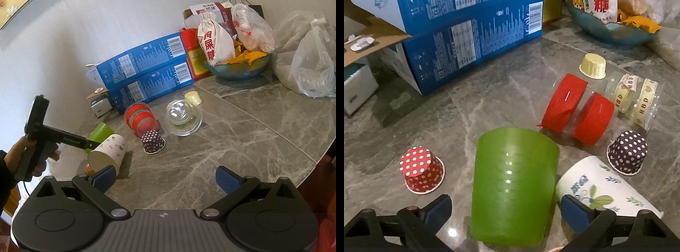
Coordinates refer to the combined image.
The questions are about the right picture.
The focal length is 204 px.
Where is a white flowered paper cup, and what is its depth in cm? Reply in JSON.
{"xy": [598, 192], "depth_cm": 13.7}
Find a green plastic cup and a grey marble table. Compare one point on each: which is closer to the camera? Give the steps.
Green plastic cup: at (515, 186), depth ≈ 14.1 cm
Grey marble table: at (491, 99), depth ≈ 28.7 cm
Depths: 14.1 < 28.7
Closer: green plastic cup
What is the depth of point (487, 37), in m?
0.314
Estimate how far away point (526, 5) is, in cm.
32.4
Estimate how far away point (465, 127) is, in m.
0.257
